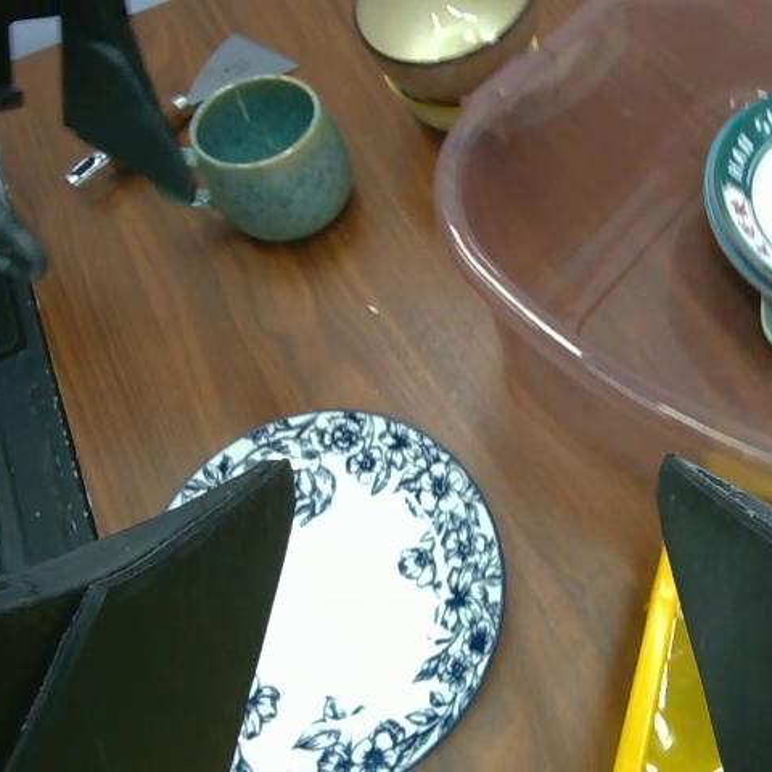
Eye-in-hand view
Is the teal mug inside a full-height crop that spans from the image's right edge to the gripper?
no

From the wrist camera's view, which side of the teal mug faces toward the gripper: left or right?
right

